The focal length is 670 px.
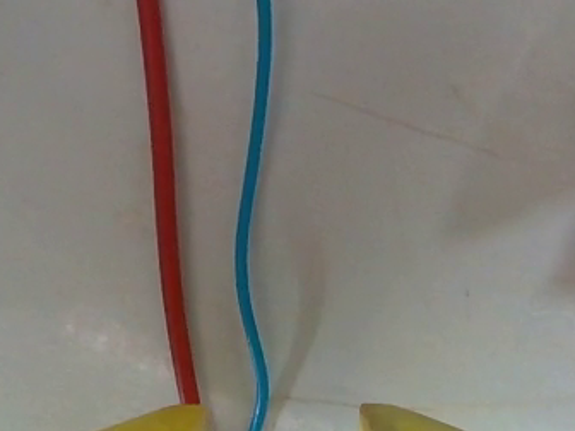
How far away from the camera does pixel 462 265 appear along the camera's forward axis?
0.330 ft

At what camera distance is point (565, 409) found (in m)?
0.103

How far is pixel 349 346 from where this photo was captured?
0.348ft

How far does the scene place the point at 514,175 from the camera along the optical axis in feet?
0.316

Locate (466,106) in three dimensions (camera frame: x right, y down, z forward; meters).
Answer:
(0.025, -0.015, 0.095)

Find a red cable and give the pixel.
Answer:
(160, 166)

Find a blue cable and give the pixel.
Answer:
[245,218]

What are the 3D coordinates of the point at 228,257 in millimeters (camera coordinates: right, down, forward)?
(-9, 7, 106)

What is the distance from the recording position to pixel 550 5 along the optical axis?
90 mm

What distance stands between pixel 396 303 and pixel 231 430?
0.116 ft

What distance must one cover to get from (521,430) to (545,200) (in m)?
0.036

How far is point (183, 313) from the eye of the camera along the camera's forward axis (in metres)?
0.109

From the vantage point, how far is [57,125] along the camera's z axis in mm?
105

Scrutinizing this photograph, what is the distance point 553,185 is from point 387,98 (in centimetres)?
2.7

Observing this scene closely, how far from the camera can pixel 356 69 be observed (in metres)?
0.096

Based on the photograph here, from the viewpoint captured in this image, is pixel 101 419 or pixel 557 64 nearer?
pixel 557 64

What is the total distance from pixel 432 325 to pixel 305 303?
2.0cm
